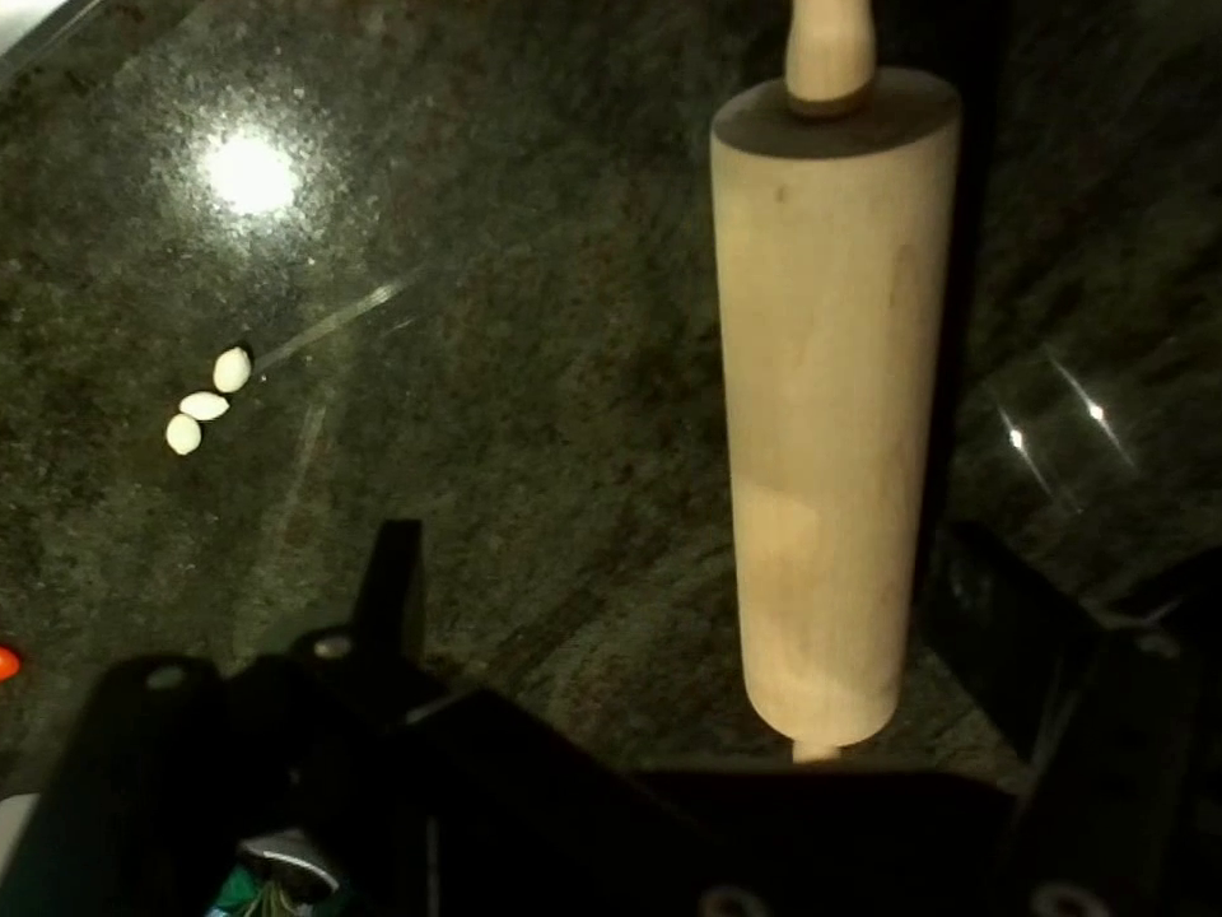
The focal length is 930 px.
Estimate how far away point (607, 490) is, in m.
0.380
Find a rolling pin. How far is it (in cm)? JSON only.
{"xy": [835, 138], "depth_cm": 22.0}
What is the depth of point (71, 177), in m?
0.306
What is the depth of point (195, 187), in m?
0.306
